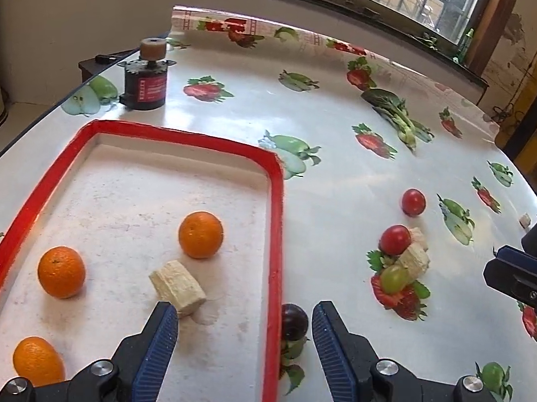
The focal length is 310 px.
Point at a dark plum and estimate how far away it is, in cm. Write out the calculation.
Location: (293, 321)
Opposite edges: (295, 304), (295, 341)
Span in pixels = 341 - 304 = 37 px
True span ≈ 2.6 cm
Depth = focal length · true span / span in pixels = 310 · 2.6 / 37 = 21.8 cm
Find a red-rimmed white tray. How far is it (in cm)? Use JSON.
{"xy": [276, 251], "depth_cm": 23.3}
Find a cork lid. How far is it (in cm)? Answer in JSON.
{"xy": [152, 49], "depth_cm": 30.9}
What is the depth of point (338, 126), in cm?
43.6
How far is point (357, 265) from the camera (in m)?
0.273
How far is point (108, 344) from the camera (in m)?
0.181
